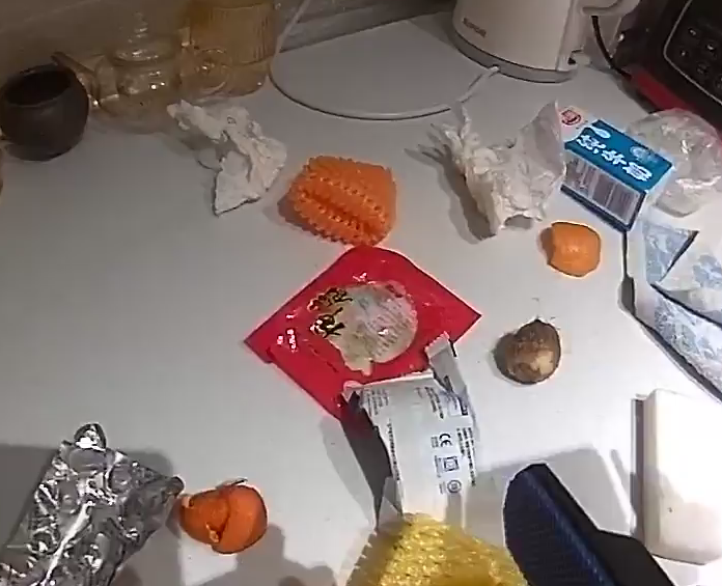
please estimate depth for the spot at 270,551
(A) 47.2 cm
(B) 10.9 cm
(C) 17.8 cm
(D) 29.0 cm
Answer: (D) 29.0 cm
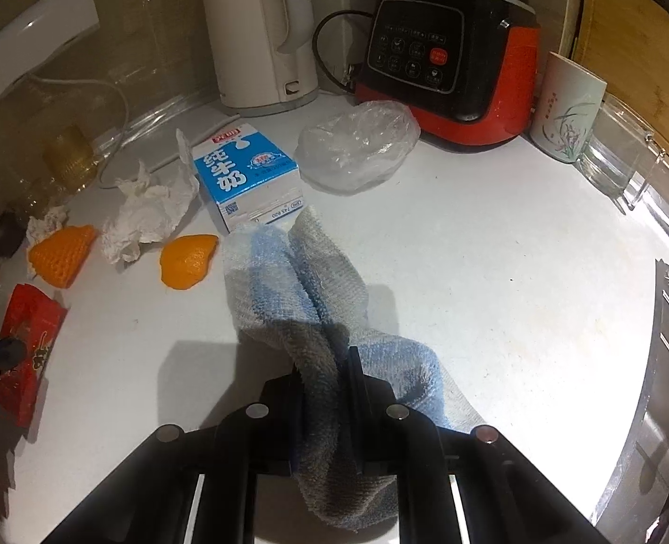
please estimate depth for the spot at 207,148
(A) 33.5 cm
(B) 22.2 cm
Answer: (B) 22.2 cm
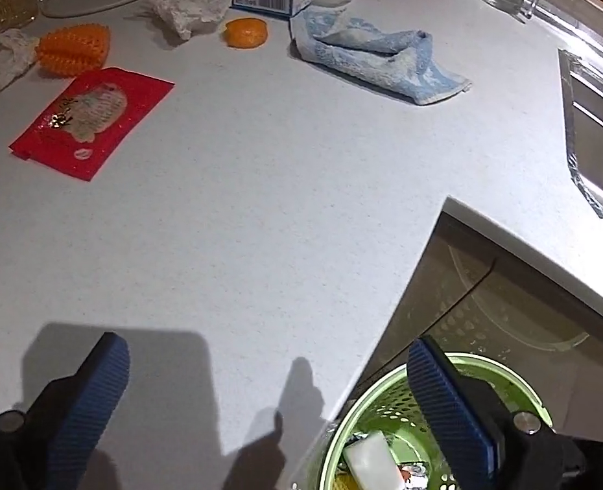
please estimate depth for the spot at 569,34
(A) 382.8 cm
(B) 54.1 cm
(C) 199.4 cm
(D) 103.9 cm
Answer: (B) 54.1 cm
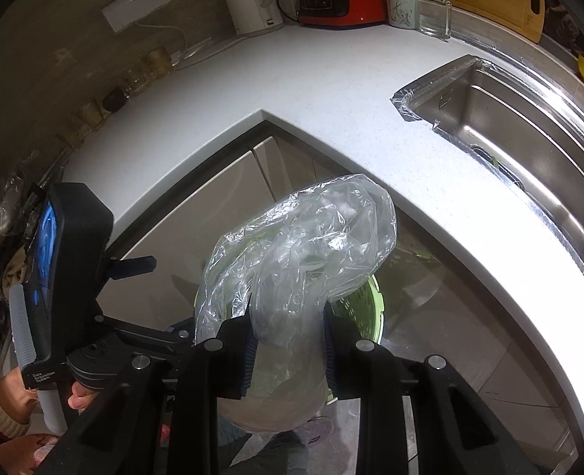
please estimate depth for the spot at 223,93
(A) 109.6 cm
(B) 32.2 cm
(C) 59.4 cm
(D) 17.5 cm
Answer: (B) 32.2 cm
